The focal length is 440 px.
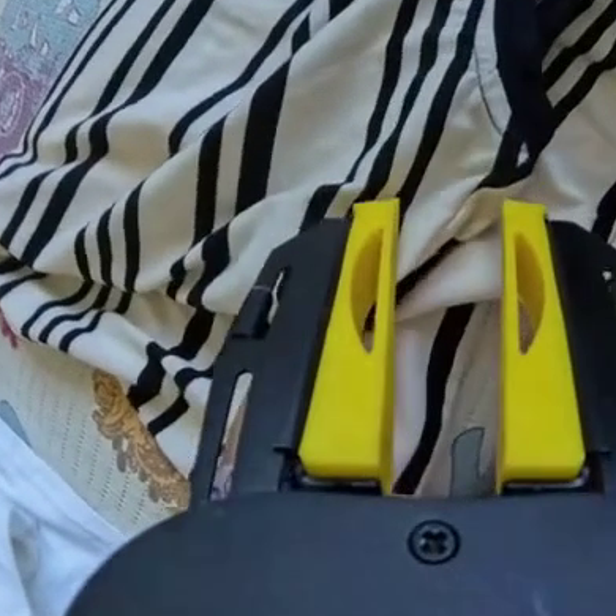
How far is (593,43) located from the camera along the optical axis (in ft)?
0.617

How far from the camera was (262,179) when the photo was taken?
9.53 inches

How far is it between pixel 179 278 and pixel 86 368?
12.3cm

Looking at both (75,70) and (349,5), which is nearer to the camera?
(349,5)

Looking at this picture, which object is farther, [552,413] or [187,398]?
[187,398]

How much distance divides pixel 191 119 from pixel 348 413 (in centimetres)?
23.6

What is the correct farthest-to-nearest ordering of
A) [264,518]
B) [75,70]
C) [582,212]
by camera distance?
[75,70], [582,212], [264,518]

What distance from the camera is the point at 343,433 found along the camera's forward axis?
0.074 metres

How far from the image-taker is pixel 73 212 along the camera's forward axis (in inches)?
11.85

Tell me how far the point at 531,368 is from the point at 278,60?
0.236 metres

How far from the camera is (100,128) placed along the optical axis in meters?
0.286

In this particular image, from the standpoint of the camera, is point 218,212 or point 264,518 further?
point 218,212

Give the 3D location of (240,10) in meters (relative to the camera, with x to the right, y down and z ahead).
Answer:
(-0.057, -0.189, 0.253)

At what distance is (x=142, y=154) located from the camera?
10.99 inches

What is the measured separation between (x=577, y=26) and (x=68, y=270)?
37.6 cm

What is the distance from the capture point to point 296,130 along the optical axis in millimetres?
230

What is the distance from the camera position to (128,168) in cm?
28.6

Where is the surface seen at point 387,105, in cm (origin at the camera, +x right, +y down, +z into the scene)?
(3.7, -10.3, 20.7)

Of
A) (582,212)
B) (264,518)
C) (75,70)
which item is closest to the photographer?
(264,518)

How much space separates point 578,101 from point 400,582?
9.95 inches

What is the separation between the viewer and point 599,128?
0.199 m

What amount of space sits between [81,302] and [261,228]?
0.537 ft

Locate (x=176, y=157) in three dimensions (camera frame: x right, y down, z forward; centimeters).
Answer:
(-8.1, -8.3, 25.1)
